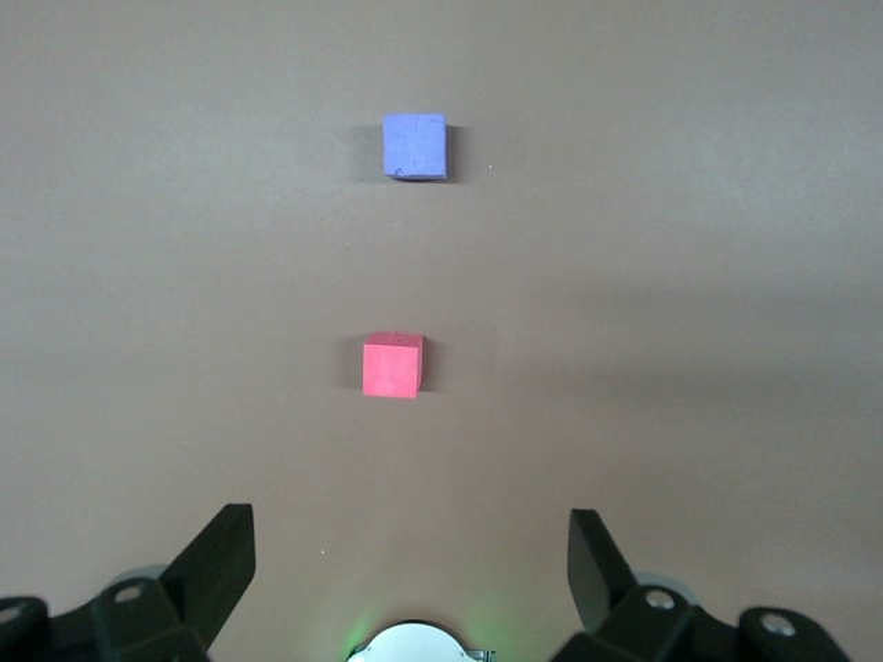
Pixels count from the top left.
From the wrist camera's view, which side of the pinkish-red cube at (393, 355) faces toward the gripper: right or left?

right

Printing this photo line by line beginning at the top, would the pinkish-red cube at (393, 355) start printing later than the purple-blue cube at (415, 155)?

yes

